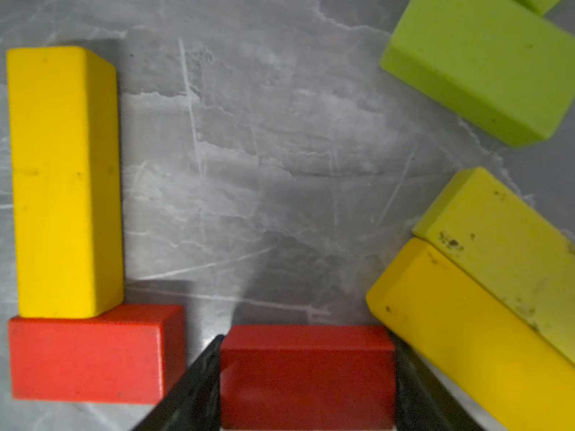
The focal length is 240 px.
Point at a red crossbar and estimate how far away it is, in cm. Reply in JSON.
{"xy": [93, 355], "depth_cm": 8.2}
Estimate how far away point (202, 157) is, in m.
0.09
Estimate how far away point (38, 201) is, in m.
0.08
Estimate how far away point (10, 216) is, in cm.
9.6
